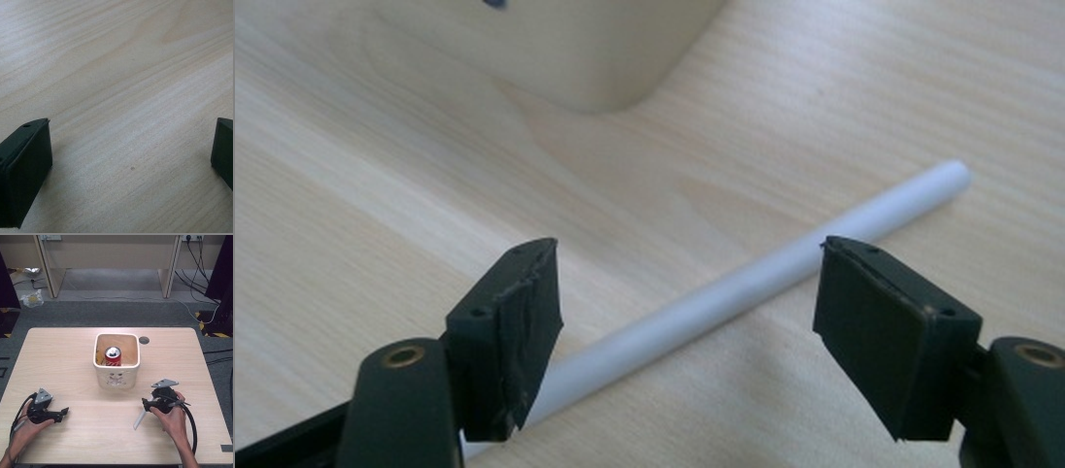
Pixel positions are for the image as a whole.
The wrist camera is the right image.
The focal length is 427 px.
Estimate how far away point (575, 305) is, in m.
0.133
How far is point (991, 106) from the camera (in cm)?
16.7
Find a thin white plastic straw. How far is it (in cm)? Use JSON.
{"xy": [744, 287], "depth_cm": 13.4}
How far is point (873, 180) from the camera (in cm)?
15.3
